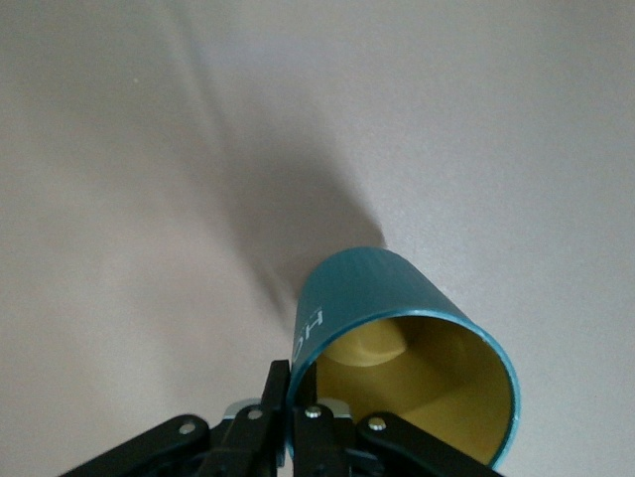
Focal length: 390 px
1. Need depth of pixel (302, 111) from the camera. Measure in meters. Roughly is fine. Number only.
0.23
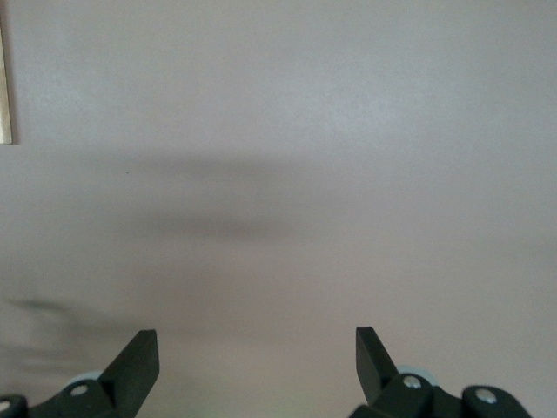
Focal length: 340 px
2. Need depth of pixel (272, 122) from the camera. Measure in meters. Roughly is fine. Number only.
0.51
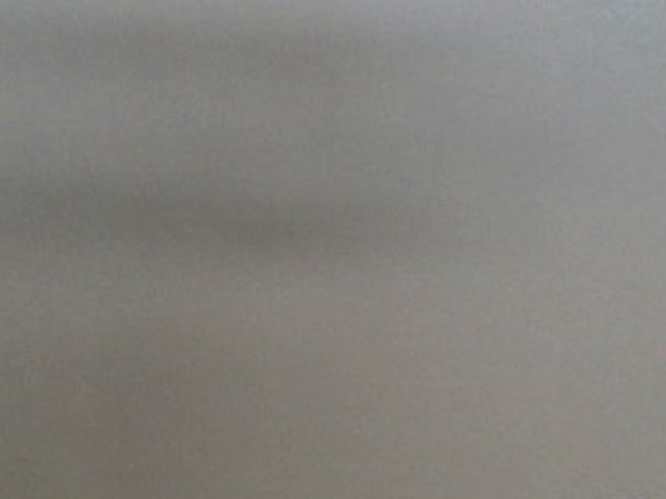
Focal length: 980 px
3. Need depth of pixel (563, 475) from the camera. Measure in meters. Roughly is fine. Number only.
0.58
